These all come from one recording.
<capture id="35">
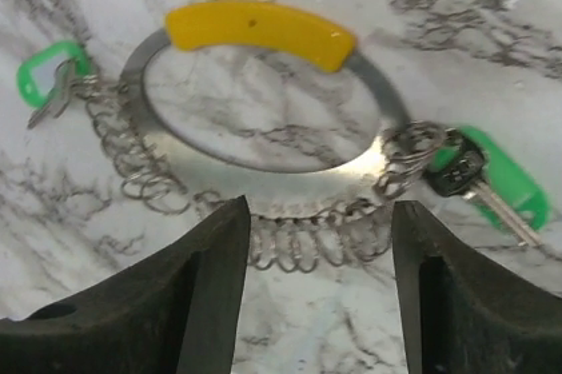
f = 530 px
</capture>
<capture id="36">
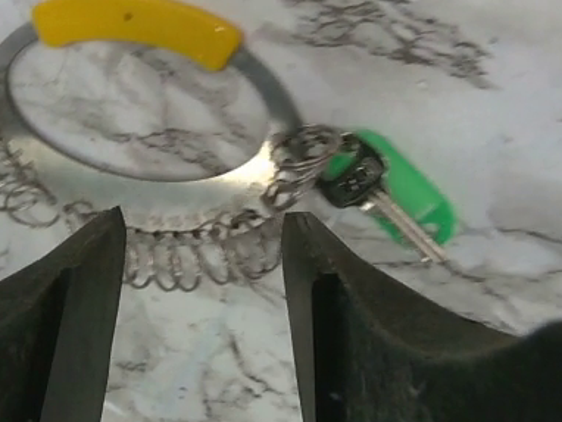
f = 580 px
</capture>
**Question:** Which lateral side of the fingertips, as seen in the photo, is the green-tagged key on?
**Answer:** right

